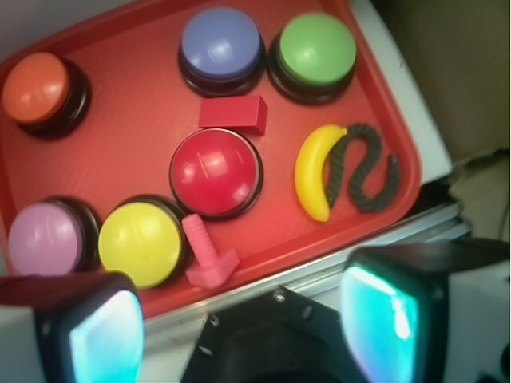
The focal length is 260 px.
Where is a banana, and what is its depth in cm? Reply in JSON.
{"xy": [312, 169], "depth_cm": 23.1}
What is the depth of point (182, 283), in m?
0.239
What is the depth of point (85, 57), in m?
0.262
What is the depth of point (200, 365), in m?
0.221
